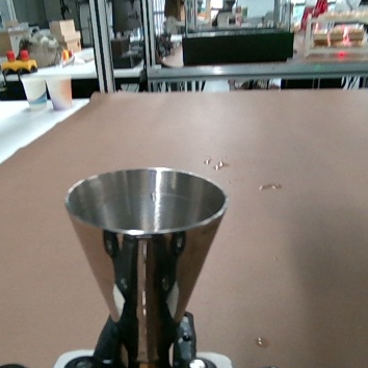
Distance from the cup @ 146,239 to pixel 59,219?
=> approx. 438mm
i need the depth for pixel 312,256
=> approx. 411mm
How far does pixel 29,133 sit from pixel 121,259?
=> approx. 896mm
Camera-to-cup @ 146,239 range?
=> approx. 99mm
Pixel 29,133 vs pixel 121,259: is the first one nearer the camera? Reply YES or NO.
=> NO
